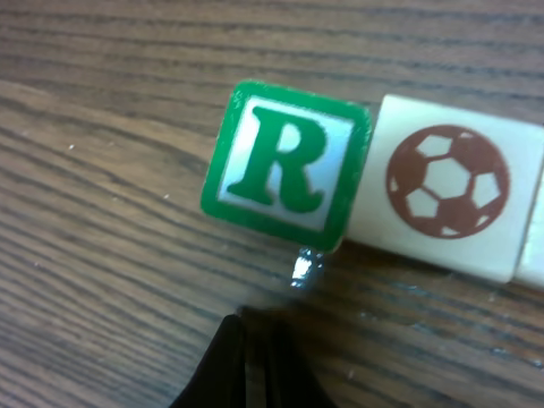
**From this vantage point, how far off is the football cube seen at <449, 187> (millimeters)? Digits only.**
68

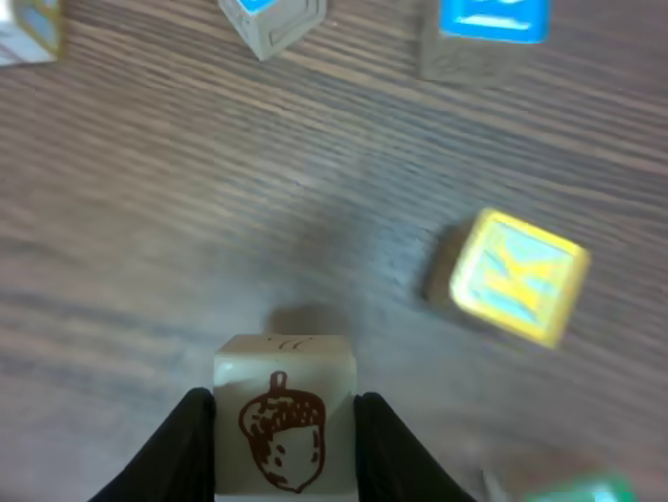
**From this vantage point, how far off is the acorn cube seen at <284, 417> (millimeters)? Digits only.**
92

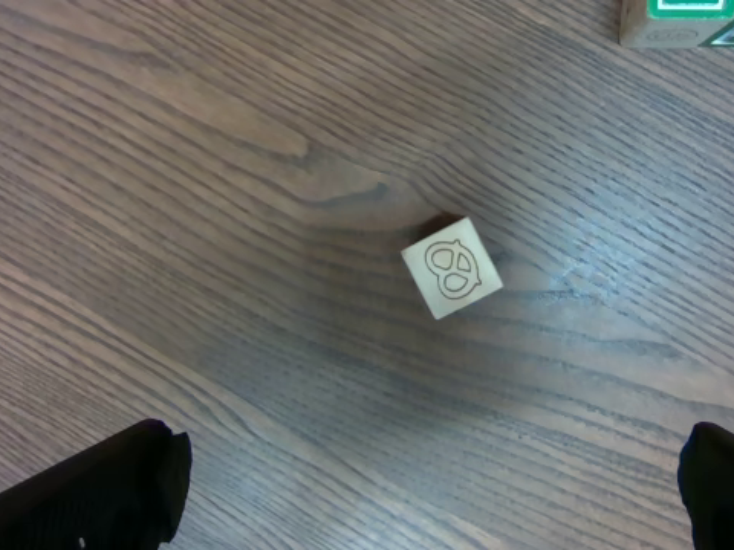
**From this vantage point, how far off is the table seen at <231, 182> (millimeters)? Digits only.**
233

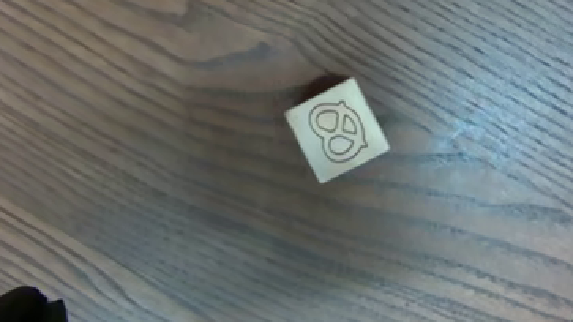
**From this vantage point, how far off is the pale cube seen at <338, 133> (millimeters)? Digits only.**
188

